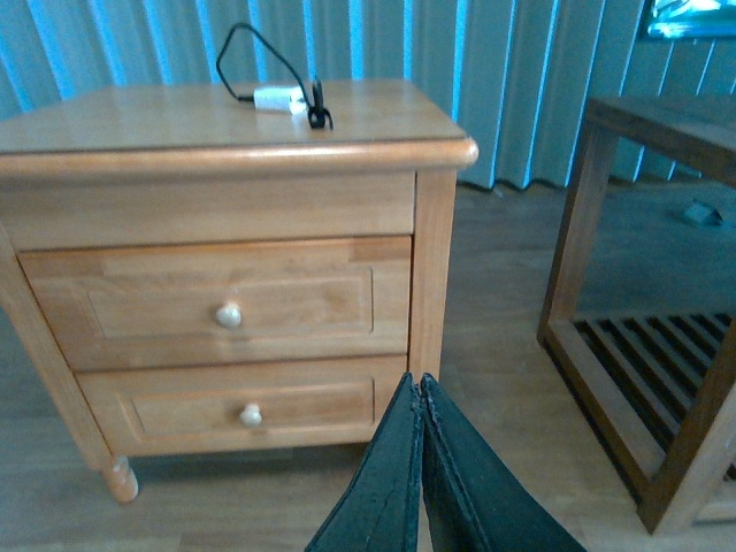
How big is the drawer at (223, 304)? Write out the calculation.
Real span ≈ 36.8 cm
Opposite edges: (44, 312), (408, 297)
Span in the image = sqrt((408 - 44)^2 + (312 - 297)^2) = 364 px
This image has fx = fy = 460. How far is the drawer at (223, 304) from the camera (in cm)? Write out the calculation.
Distance from the camera = focal length * real span / span in the image = 460 * 36.8 / 364 = 46.5 cm
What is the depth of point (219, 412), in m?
0.547
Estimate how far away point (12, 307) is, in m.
0.450
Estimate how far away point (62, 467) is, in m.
0.693
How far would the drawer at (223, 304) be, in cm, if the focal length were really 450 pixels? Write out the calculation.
Distance from the camera = focal length * real span / span in the image = 450 * 36.8 / 364 = 45.5 cm
